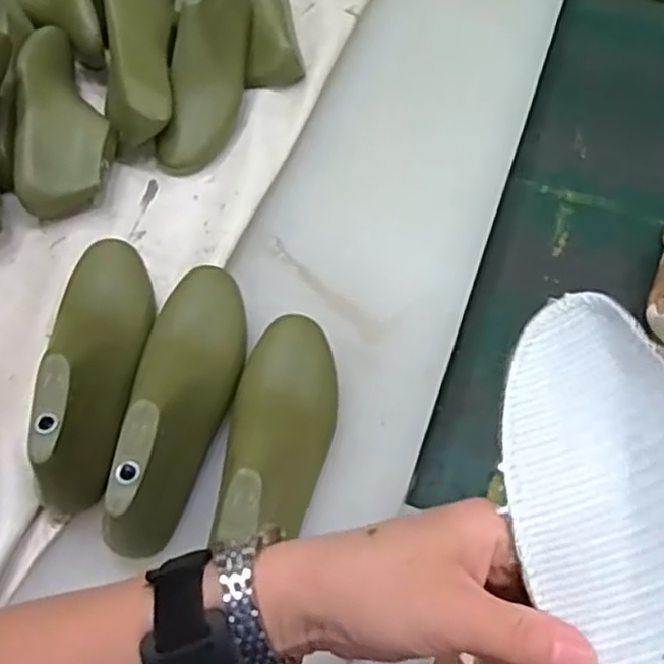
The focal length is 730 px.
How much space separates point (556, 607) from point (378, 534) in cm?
6.9

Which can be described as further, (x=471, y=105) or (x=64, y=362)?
(x=471, y=105)

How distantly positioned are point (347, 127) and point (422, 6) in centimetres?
25.2

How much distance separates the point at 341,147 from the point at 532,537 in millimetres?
584

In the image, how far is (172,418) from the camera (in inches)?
21.18

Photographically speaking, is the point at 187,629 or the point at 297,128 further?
the point at 297,128

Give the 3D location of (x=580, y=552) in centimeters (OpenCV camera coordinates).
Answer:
(9.2, 8.1, 27.9)

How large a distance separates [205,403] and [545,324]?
12.95 inches

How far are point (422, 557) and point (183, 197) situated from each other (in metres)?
0.547

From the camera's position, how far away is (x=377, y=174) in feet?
2.548

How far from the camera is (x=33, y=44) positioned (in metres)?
0.770

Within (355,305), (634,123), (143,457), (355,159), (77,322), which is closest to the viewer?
(143,457)

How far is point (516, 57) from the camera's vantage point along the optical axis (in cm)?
89.5

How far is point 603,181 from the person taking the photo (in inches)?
32.40

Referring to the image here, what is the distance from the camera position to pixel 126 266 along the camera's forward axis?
664mm

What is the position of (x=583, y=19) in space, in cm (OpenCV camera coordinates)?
(34.1, -42.4, 95.8)

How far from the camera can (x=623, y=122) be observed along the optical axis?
0.865 metres

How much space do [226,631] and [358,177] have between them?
55.9 centimetres

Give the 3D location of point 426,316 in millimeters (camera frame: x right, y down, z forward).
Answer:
(90, -16, 695)

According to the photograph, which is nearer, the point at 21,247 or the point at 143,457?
the point at 143,457

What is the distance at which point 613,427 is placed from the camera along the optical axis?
29.2 cm

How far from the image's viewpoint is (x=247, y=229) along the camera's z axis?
714 mm

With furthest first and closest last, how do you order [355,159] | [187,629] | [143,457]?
[355,159] → [143,457] → [187,629]
